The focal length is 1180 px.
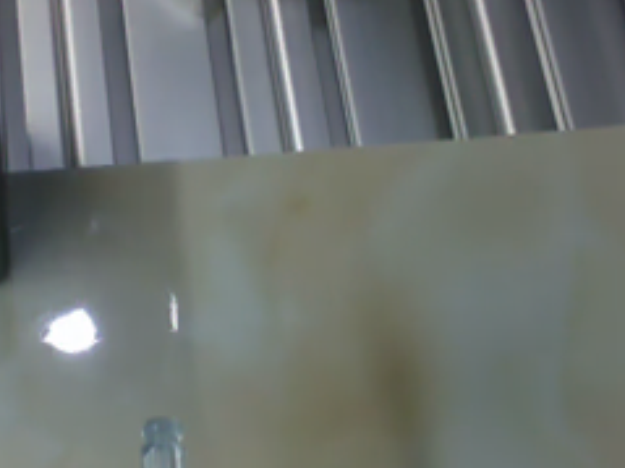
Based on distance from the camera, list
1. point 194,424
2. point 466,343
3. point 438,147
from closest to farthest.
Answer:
point 194,424, point 466,343, point 438,147

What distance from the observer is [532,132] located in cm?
45.1

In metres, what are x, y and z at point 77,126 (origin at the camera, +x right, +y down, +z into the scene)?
(-0.086, -0.039, 0.425)

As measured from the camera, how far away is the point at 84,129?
0.425m

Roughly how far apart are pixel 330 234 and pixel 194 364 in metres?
0.069

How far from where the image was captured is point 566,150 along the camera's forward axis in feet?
1.468

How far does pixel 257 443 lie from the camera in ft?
1.265

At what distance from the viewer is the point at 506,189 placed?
1.434ft

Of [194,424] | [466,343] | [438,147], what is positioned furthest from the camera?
[438,147]

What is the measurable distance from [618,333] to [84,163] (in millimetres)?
196

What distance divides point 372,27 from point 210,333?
141mm

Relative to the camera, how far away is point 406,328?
16.13 inches

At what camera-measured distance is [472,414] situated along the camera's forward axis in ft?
1.314

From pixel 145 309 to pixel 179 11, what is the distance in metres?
0.123

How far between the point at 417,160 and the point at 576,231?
0.201 feet

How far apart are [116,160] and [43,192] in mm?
29

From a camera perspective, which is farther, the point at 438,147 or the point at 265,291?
the point at 438,147

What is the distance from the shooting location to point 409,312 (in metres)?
0.412

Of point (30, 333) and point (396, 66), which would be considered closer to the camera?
point (30, 333)

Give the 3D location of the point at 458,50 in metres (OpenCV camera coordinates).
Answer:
(0.055, -0.070, 0.461)

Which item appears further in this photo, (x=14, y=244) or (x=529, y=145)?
(x=529, y=145)

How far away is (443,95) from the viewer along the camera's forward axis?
0.452 meters

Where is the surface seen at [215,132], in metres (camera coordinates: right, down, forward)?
(-0.035, -0.037, 0.432)
